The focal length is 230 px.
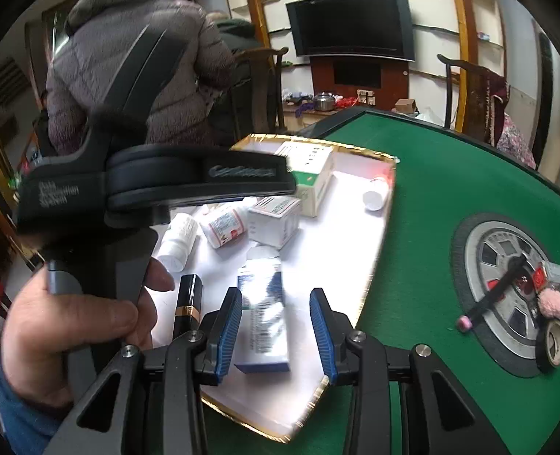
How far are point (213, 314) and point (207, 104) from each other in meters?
0.70

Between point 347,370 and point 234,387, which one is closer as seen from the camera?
point 347,370

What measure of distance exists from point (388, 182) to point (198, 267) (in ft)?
0.76

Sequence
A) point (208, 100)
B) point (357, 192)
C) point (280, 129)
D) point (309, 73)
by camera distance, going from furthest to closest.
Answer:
point (309, 73)
point (280, 129)
point (208, 100)
point (357, 192)

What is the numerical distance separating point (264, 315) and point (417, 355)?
0.10 metres

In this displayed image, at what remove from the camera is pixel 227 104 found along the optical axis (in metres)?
0.92

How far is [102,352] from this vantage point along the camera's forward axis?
0.07 m

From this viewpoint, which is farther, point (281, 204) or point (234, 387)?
point (281, 204)

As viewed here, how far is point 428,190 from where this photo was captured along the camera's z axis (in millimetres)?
268

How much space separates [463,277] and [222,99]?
1073 mm

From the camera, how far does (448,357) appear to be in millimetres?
119

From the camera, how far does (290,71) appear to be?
87.09 inches

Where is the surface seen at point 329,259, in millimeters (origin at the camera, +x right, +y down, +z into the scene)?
(47, 30, 210)

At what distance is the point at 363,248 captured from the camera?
213 millimetres

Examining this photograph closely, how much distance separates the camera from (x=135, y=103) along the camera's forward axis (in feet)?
0.22

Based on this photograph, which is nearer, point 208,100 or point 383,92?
point 208,100

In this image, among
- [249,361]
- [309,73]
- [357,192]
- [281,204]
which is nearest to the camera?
[249,361]

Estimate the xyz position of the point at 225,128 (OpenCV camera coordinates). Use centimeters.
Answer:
(-26.1, -48.3, 99.8)

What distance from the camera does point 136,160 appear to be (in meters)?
0.06

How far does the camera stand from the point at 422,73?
53.25 inches

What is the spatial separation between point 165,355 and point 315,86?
2691 mm

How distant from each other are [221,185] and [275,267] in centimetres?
9.8

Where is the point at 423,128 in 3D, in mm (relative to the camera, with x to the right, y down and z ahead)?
(365, -253, 448)
